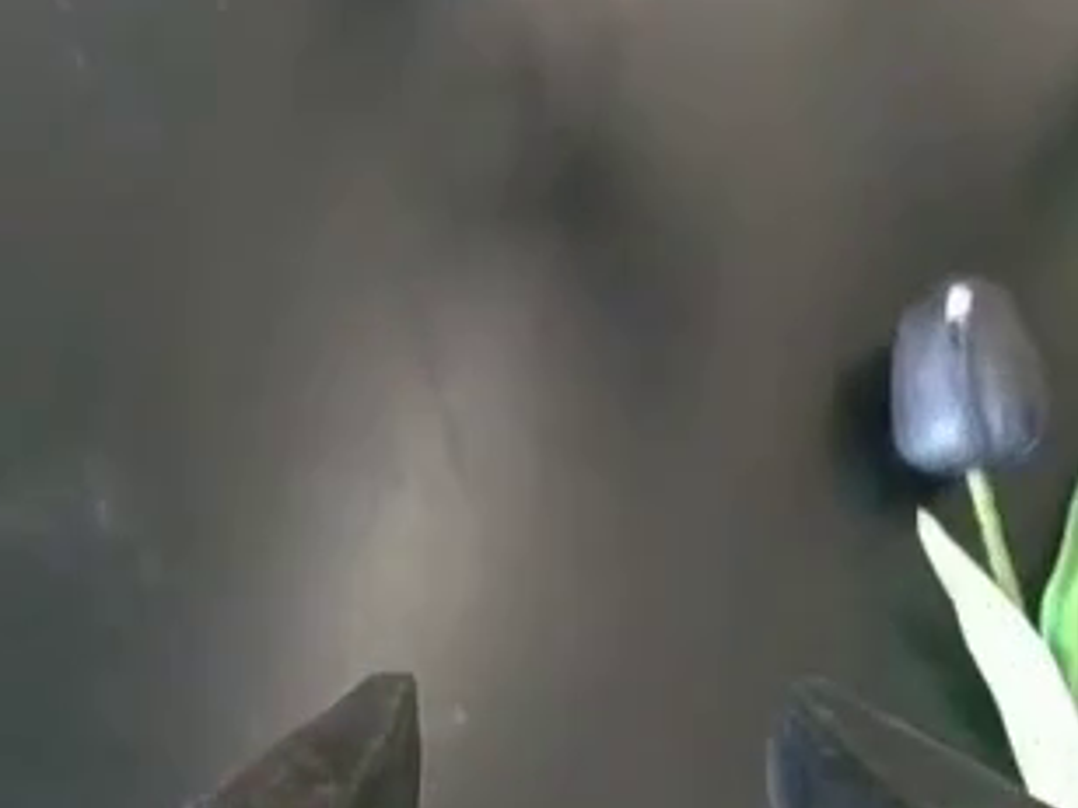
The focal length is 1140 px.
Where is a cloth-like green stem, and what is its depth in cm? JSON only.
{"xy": [974, 477], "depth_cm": 29.1}
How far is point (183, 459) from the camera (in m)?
0.258
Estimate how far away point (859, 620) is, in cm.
27.5
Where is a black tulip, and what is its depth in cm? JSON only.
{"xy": [967, 365], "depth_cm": 26.5}
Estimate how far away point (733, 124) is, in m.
0.317
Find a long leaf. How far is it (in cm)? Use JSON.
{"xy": [1006, 648], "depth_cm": 26.2}
